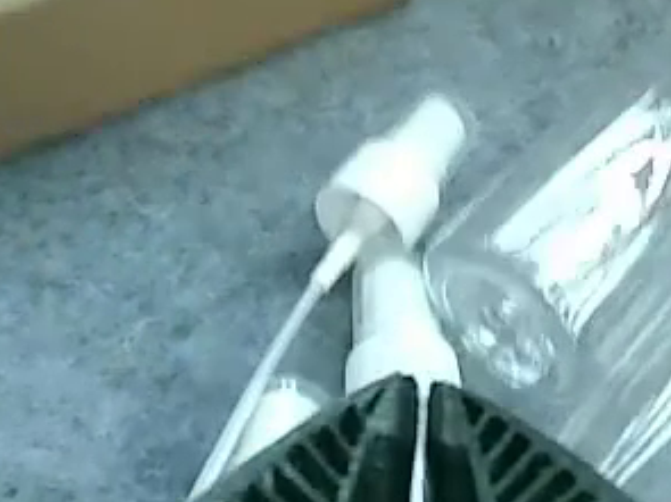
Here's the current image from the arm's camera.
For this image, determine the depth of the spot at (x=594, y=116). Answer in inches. 9.6 in.
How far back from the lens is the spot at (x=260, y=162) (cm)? 25.2 cm.
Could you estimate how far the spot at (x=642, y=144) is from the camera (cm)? 23.7 cm.
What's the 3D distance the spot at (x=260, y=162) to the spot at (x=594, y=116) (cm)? 8.2 cm.
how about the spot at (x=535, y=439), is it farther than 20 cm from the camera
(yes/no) No.
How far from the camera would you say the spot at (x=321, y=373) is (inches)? 8.5 in.
